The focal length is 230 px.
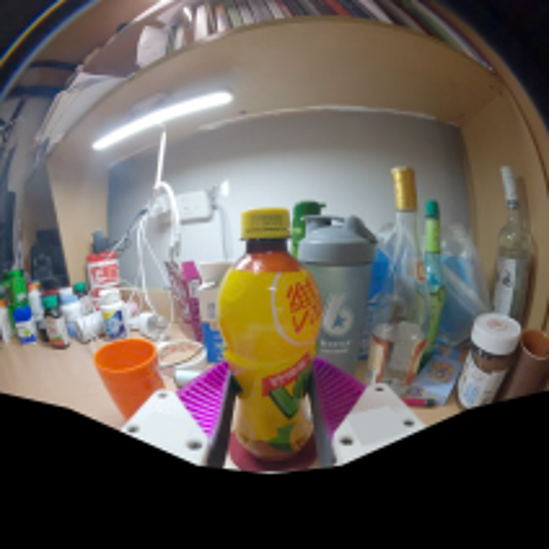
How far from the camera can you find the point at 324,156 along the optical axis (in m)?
0.511

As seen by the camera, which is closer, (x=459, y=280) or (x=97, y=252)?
(x=459, y=280)

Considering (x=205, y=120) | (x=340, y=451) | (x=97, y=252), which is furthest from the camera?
(x=97, y=252)

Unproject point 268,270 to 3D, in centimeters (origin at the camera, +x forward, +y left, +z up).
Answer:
(9.4, 0.3, 0.2)

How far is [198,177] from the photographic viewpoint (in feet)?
1.886

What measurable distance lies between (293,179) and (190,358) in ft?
1.527

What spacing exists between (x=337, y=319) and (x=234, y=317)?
0.169 meters

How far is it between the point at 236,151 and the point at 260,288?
0.574m

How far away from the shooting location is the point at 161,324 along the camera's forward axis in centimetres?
43.1

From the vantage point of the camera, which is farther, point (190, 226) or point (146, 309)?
point (190, 226)

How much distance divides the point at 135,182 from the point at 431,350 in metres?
0.900

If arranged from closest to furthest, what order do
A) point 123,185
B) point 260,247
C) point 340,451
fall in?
point 340,451
point 260,247
point 123,185

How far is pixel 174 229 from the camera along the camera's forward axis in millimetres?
328

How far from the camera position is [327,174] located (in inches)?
20.41

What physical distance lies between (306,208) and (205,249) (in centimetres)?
36.6

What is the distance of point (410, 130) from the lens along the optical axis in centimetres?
44.7

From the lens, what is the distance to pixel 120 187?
628 mm

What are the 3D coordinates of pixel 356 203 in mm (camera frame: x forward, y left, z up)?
(520, -204, 176)

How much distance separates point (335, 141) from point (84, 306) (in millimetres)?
784

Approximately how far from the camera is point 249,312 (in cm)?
9.2

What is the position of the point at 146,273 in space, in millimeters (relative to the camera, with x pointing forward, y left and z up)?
(656, 418, 2)

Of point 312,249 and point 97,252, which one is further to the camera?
point 97,252

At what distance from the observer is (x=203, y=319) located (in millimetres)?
330
